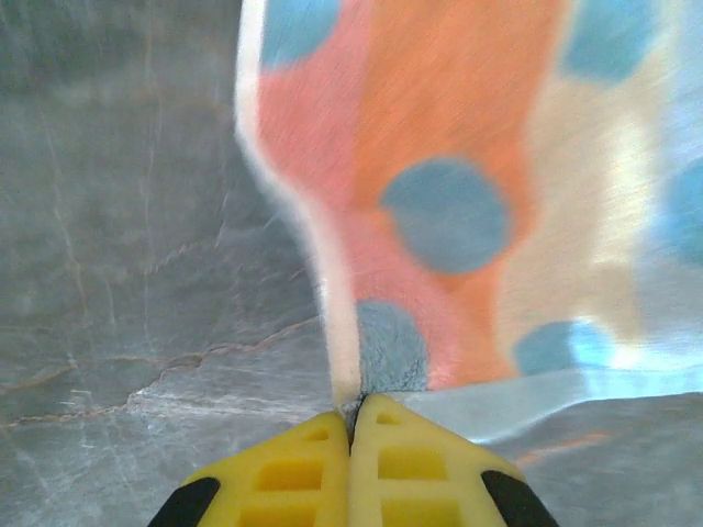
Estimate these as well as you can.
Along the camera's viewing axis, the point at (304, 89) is 131 millimetres out.
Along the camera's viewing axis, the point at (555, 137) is 154 millimetres out.
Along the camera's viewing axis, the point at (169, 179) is 126 millimetres out.
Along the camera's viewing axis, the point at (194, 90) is 123 millimetres out.
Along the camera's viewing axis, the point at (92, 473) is 137 millimetres out.
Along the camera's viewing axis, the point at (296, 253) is 139 millimetres out.
